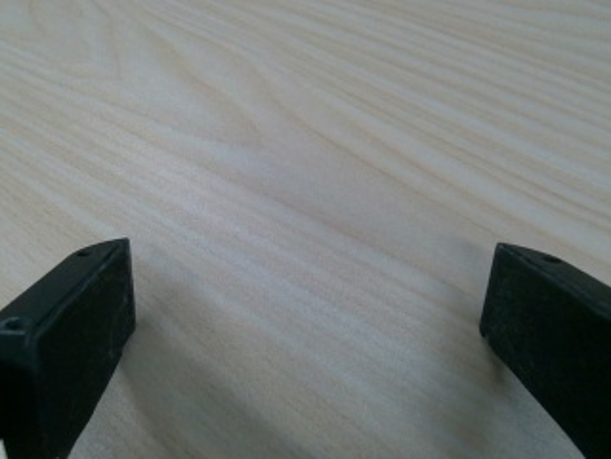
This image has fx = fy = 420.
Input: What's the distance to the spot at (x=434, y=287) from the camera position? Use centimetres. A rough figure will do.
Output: 11 cm
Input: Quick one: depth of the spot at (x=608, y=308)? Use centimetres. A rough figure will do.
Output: 7 cm
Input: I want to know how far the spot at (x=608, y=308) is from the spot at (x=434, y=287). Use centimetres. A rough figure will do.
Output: 4 cm
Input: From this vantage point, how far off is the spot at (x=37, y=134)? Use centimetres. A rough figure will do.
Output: 12 cm
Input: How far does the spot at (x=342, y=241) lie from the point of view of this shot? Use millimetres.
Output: 114 mm
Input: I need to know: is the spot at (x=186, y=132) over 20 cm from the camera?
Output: no
